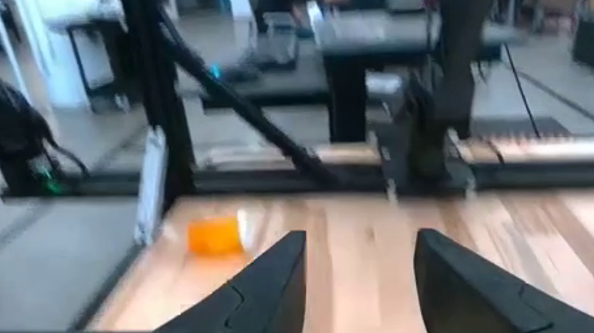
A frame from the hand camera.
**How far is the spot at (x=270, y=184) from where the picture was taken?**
Maybe 61.6 cm.

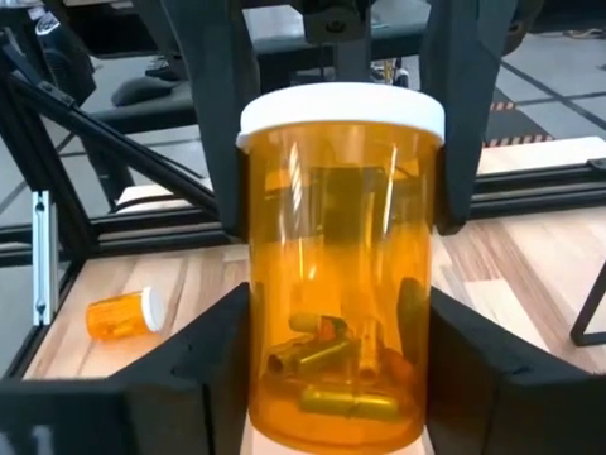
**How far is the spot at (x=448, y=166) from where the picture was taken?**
Maybe 9.4 cm.

